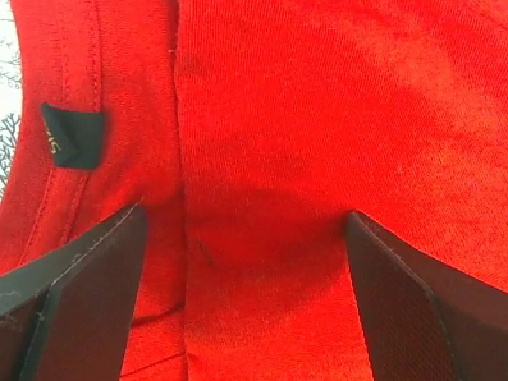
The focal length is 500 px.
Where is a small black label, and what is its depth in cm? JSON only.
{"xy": [74, 132], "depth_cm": 13.3}
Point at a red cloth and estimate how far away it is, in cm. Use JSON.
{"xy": [413, 38], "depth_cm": 12.8}
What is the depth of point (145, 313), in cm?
15.7
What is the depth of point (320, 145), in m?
0.136
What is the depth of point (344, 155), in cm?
13.8
